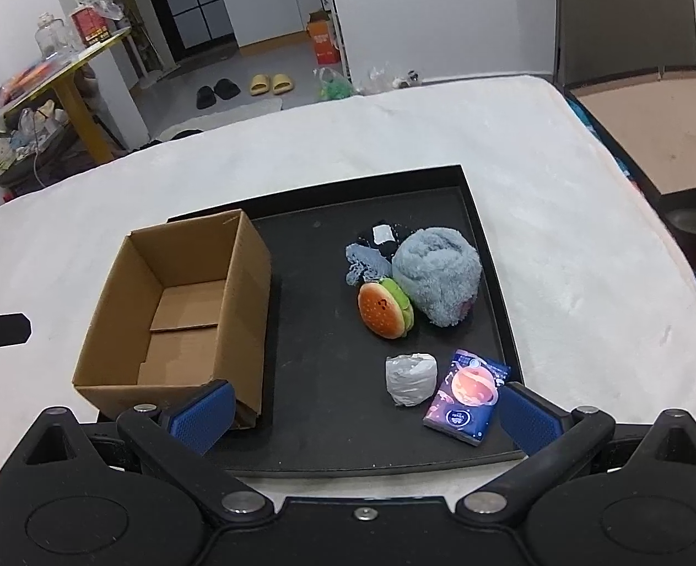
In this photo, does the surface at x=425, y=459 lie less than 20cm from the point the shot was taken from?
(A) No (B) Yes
A
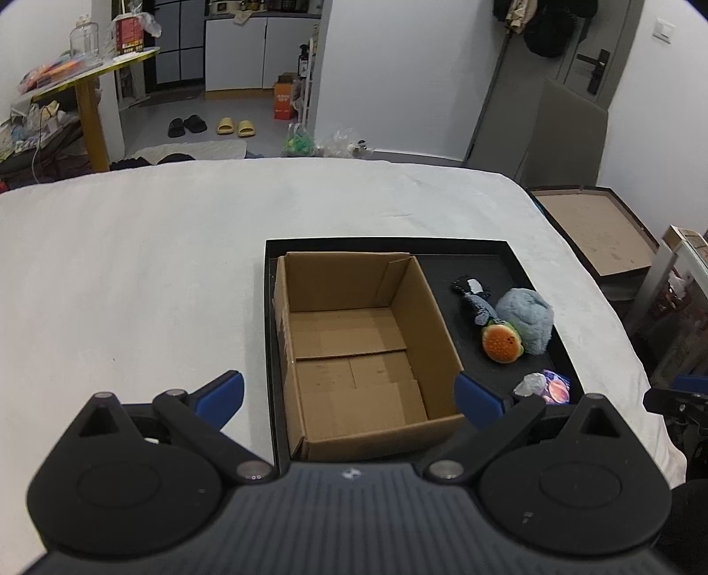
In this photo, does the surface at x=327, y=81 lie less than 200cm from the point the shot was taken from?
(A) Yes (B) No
A
